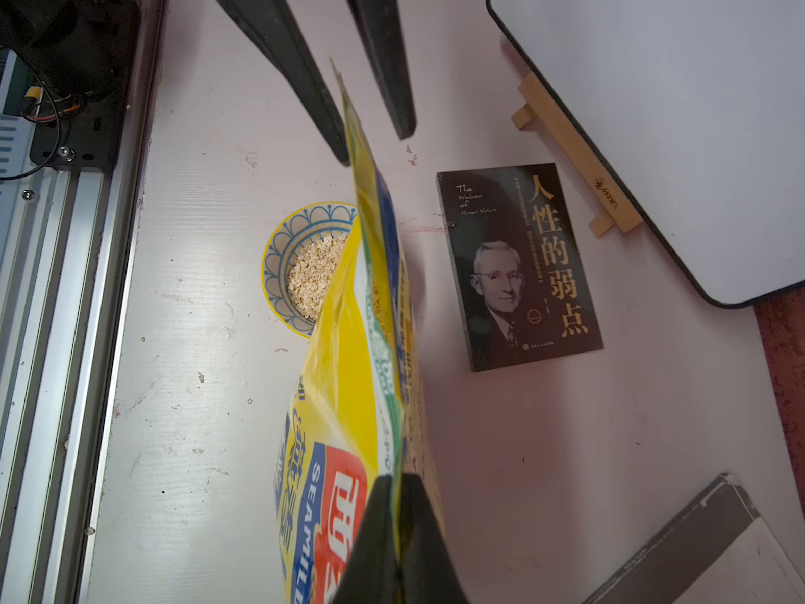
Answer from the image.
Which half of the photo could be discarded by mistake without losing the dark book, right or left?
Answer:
Left
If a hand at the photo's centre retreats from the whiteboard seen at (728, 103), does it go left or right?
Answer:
Left
